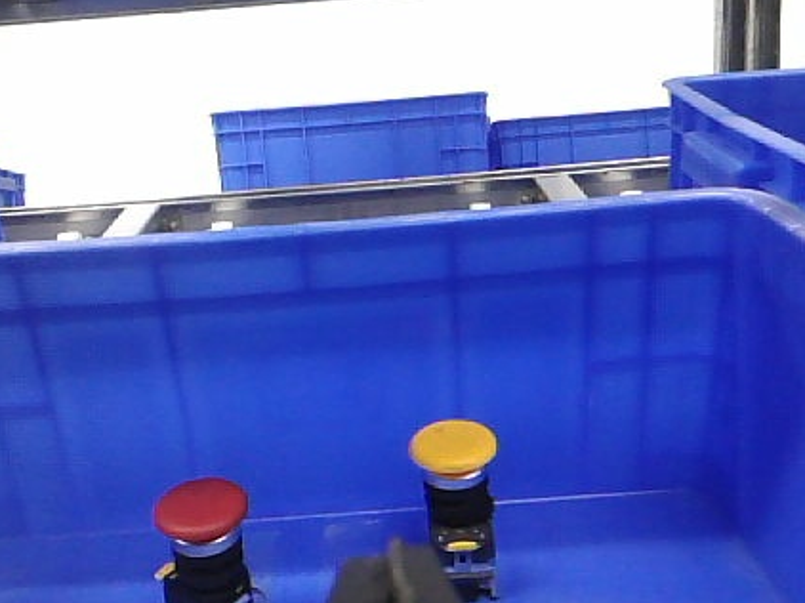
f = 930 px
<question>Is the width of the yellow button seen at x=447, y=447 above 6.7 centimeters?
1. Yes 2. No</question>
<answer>2.</answer>
